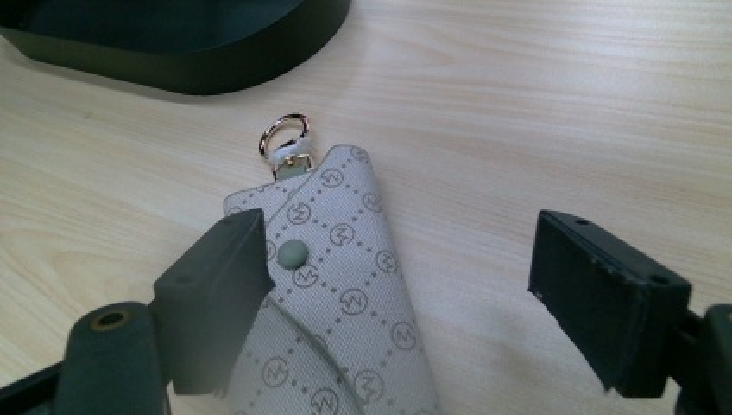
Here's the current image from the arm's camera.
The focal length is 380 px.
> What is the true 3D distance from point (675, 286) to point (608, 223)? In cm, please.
9.1 cm
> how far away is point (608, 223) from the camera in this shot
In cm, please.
It's about 14.3 cm away.
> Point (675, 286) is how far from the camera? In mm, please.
About 62 mm from the camera.
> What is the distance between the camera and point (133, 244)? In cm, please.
Roughly 17.5 cm from the viewpoint.
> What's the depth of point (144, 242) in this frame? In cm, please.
Somewhere near 17.4 cm.
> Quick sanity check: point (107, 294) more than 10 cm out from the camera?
Yes
